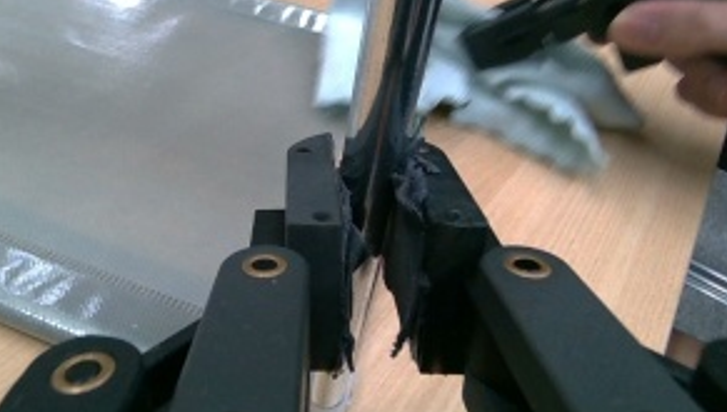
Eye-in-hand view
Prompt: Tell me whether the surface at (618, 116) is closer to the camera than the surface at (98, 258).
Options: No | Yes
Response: No

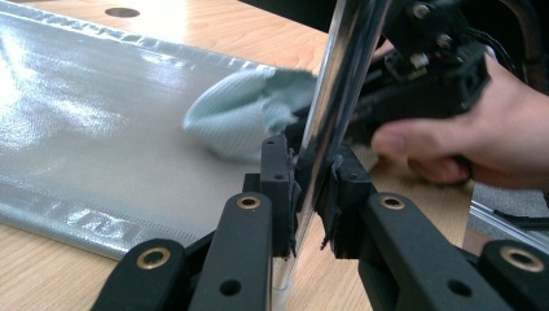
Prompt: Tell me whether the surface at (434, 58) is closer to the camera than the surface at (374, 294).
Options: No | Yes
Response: No

